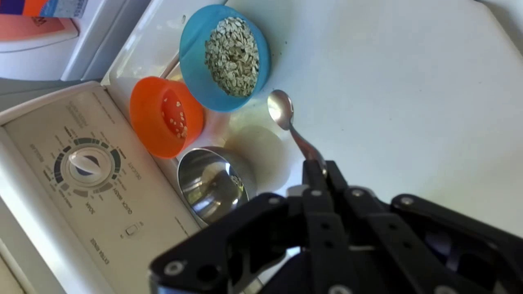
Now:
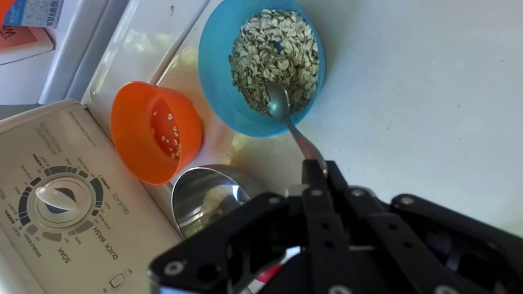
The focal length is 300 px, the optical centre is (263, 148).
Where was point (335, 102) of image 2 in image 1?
[306, 106]
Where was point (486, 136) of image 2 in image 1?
[405, 141]
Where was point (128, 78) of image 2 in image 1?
[143, 66]
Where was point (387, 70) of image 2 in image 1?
[343, 87]
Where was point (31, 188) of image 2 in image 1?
[63, 154]
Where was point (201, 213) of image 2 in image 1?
[200, 182]
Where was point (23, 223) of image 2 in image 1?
[57, 181]
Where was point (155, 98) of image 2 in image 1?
[165, 89]
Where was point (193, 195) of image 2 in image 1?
[194, 168]
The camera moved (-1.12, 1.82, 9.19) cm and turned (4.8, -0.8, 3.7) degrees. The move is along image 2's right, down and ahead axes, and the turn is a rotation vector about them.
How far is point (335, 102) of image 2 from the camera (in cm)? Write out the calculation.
Same point in image 1: (306, 106)
Lens distortion: small
With the camera's turn undone = (306, 106) rotated by (-4.8, 0.8, -3.7) degrees = (308, 129)
Disparity in x = 308 - 335 = -27 px
Pixels from centre = 308 - 263 = 45 px
Depth = (focal length × move right - pixels from centre × move ahead) / disparity = (300 × (-1.12) - 45 × 9.19) / (-27) = (-336 - 413.55) / (-27) = -749.55 / (-27) = 27.8 cm
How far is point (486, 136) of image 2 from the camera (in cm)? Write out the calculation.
Same point in image 1: (405, 141)
Lens distortion: small
With the camera's turn undone = (405, 141) rotated by (-4.8, 0.8, -3.7) degrees = (410, 157)
Disparity in x = 410 - 486 = -76 px
Pixels from centre = 410 - 263 = 147 px
Depth = (focal length × move right - pixels from centre × move ahead) / disparity = (300 × (-1.12) - 147 × 9.19) / (-76) = (-336 - 1350.93) / (-76) = -1686.93 / (-76) = 22.2 cm
